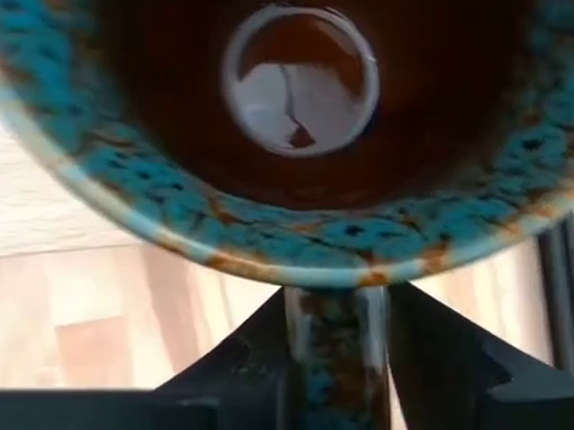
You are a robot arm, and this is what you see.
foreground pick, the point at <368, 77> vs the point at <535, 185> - The point at <535, 185>
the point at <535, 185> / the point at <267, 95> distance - 3.6 in
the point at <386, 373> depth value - 3.2 in
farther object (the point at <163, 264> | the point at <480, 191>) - The point at <163, 264>
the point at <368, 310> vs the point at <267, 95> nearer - The point at <368, 310>
